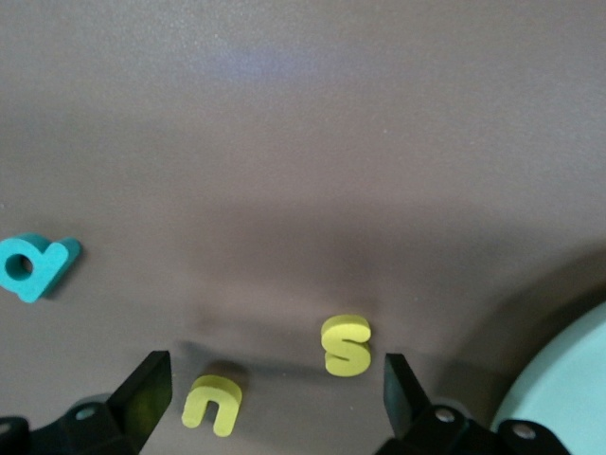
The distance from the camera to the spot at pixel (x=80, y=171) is 143 millimetres.
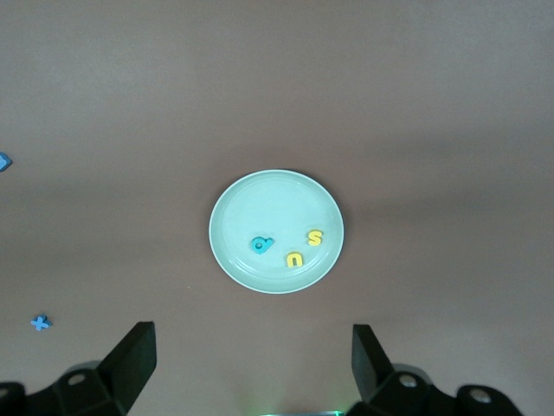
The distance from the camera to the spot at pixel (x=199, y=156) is 481 millimetres.
